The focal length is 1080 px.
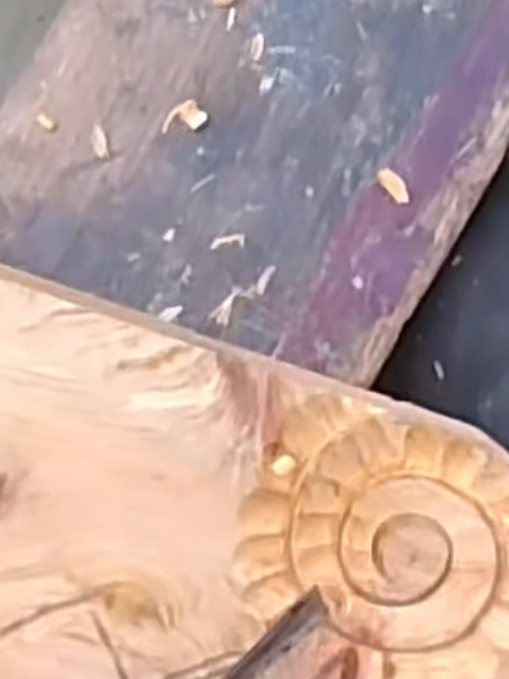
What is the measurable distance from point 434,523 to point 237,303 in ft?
0.312

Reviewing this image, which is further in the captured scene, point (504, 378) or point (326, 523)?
point (504, 378)

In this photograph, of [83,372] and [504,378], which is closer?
[83,372]

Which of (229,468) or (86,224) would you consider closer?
(229,468)

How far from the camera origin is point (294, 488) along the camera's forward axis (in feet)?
0.973

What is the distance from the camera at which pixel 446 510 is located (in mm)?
293

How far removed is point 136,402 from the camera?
0.294 meters

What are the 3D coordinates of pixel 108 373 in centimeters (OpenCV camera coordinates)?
(-3.9, 0.9, 29.4)

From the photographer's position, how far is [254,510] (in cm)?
29.8

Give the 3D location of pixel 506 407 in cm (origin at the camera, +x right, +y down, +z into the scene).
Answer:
(8.0, 2.1, 35.2)

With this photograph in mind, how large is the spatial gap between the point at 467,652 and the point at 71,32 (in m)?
0.221

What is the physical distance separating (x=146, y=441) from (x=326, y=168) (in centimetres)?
11.0

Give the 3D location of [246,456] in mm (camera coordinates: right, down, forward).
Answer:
(-2, 30, 294)

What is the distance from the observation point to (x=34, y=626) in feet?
0.980

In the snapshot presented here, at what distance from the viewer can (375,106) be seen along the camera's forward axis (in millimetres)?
345

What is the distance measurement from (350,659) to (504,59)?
18.7cm

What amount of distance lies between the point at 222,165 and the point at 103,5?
0.221ft

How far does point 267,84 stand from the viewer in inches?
13.62

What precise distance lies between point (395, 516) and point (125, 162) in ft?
0.460

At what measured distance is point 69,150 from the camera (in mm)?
348

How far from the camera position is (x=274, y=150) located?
1.136ft
